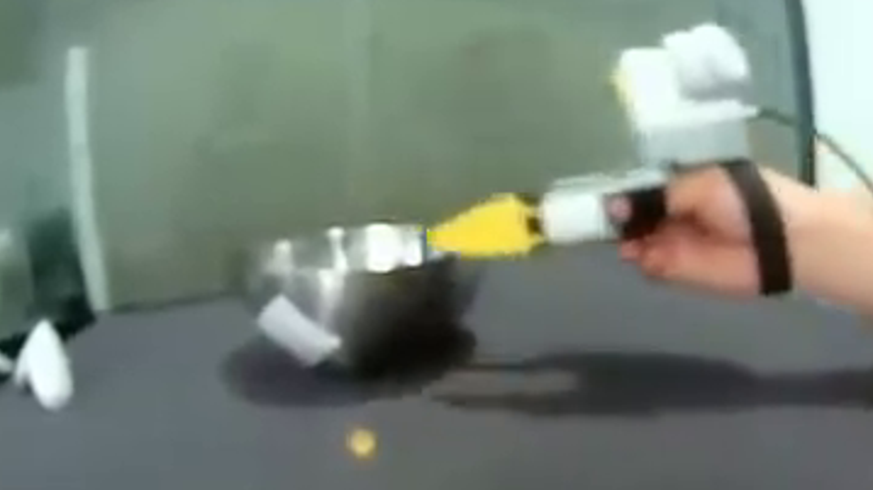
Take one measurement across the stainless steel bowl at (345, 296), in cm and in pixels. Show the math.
Physical span ≈ 16.4 cm
Edge pixels: (245, 297), (474, 297)
Span in the image = 474 - 245 = 229 px
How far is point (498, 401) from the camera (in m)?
0.322
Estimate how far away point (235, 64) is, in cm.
61.6
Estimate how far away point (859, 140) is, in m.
1.125
